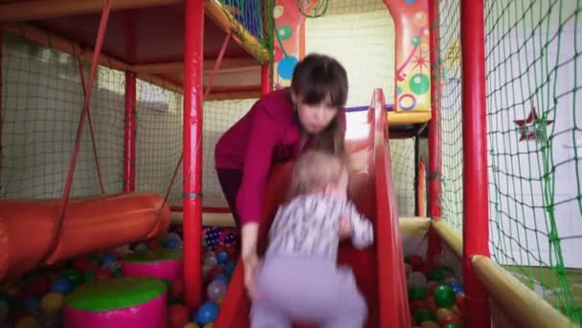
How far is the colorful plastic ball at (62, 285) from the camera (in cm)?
162.4
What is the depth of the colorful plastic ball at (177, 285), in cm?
157.7
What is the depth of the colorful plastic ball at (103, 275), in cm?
173.0
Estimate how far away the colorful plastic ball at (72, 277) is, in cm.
176.4
